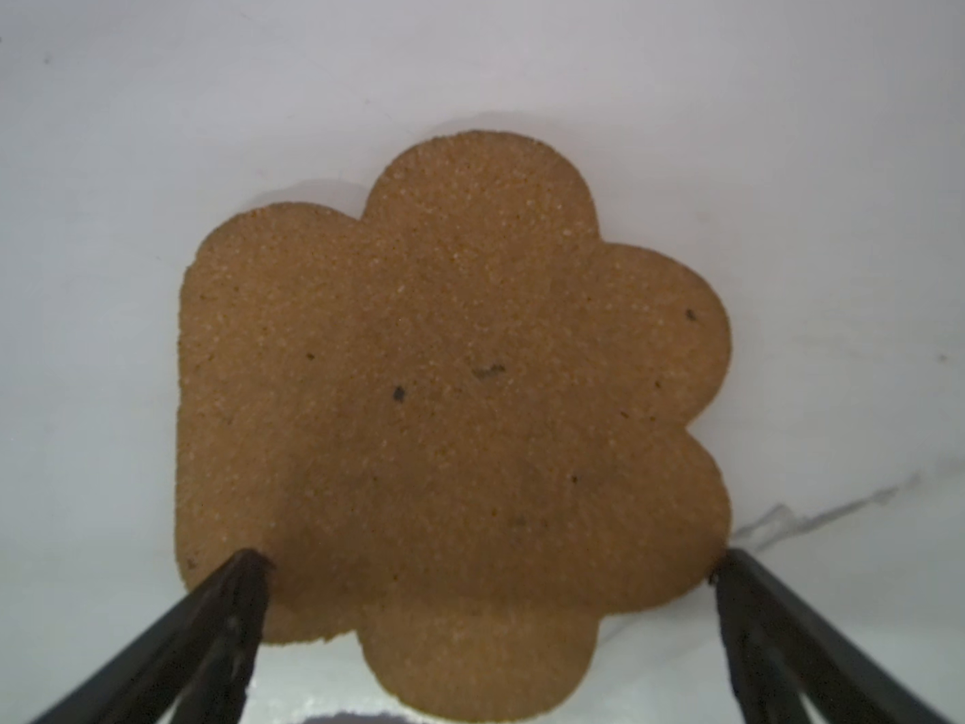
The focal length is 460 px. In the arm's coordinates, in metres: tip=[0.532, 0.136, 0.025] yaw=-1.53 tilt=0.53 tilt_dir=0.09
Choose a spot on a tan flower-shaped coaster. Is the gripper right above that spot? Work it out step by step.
Tan flower-shaped coaster: at (449, 389)
Spot straight below the gripper: (490, 581)
Error right in the picture ≈ -0.008 m
Error up in the picture ≈ 0.037 m
Picture right, in the arm's axes = (cos(yaw), sin(yaw)) = (cos(-1.53), sin(-1.53)) = (0.041, -0.999)
Picture up, in the arm's axes = (-sin(yaw), cos(yaw)) = (0.999, 0.041)
Move = error right · picture right + error up · picture up = -0.008 · (0.041, -0.999) + 0.037 · (0.999, 0.041) = (0.037, 0.010) m
Goal = tip + move = (0.532, 0.136) + (0.037, 0.010) = (0.569, 0.146) m
Distance to move = √(0.037² + 0.010²) = 0.038 m
Lined up (within 0.02 m)? 0.038 ≥ 0.02, so no
